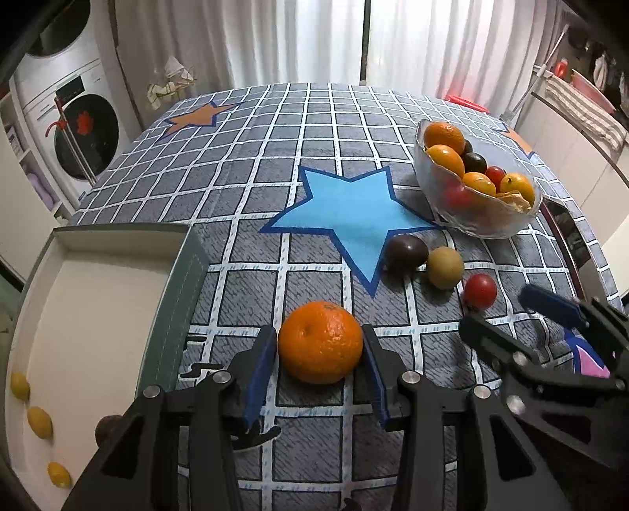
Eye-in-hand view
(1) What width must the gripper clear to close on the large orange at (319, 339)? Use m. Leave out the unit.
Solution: 0.036
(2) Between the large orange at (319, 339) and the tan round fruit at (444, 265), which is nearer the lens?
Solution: large orange
